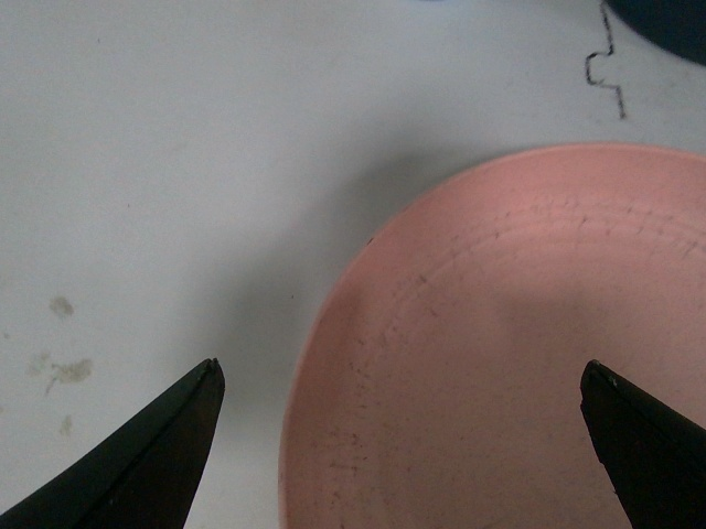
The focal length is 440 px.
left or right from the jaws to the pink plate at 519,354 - right
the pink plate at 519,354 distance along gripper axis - 53 millimetres
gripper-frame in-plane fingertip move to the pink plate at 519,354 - 55 millimetres right / 43 millimetres down
